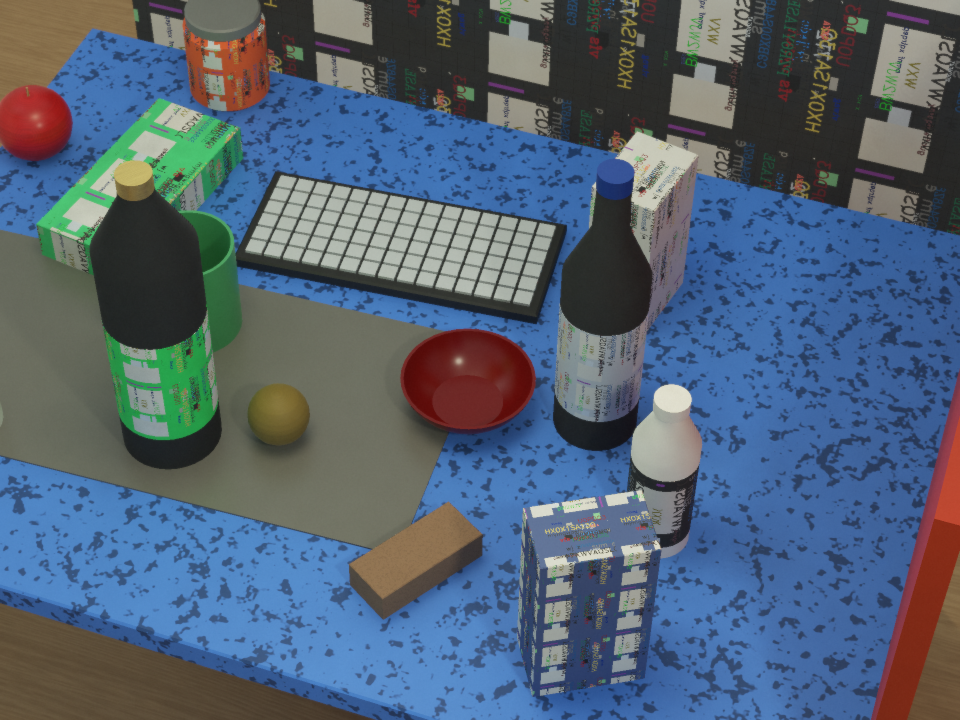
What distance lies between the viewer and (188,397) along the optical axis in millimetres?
1714

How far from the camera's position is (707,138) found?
2.157 m

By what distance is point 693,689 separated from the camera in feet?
5.335

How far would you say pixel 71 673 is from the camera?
2.468m

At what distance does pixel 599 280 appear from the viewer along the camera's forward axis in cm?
165.0

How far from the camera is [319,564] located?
1.706m

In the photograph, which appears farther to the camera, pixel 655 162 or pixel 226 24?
pixel 226 24

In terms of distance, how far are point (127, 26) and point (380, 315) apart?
5.214 feet

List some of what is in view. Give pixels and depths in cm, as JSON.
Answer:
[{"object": "keyboard", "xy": [403, 247], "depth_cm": 194.4}, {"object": "ball", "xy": [278, 414], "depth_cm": 175.3}]

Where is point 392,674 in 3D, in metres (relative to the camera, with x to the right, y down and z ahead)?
(-0.071, 0.255, 1.632)

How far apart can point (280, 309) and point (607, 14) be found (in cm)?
48.1

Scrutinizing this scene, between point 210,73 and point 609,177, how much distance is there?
61.8cm

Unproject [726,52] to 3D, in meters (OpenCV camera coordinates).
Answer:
(0.254, -0.316, 2.067)

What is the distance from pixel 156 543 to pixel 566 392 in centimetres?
37.7

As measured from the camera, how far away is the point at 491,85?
7.240 ft

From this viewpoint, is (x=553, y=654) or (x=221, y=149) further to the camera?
(x=221, y=149)

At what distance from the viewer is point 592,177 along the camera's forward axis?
2.040 meters

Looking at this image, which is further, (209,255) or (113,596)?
(209,255)
